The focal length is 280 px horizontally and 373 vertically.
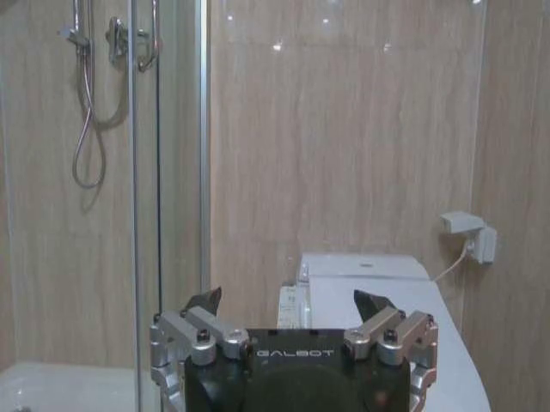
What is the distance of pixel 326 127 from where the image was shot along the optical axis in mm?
1014

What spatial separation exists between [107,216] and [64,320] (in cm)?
34.3

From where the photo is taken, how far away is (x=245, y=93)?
1026 millimetres

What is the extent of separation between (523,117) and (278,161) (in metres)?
0.78

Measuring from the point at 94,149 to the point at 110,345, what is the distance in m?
0.56

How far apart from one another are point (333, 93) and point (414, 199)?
414mm

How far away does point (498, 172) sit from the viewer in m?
0.94

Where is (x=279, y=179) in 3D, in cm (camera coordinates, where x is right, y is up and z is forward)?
(1.0, 8.5, 102.1)

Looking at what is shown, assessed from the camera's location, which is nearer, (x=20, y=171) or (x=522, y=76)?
(x=522, y=76)

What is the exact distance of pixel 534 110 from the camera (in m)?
0.81

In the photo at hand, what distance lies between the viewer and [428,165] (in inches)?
39.35

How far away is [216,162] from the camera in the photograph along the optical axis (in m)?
1.03

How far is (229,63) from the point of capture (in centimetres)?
102.6

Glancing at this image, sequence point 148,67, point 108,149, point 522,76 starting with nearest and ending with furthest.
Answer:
point 148,67 → point 522,76 → point 108,149

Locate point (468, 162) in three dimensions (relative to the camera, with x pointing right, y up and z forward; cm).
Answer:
(68.7, 12.9, 98.4)

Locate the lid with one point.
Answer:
[417,313]

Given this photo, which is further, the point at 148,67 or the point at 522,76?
the point at 522,76

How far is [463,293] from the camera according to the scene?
98.3 centimetres
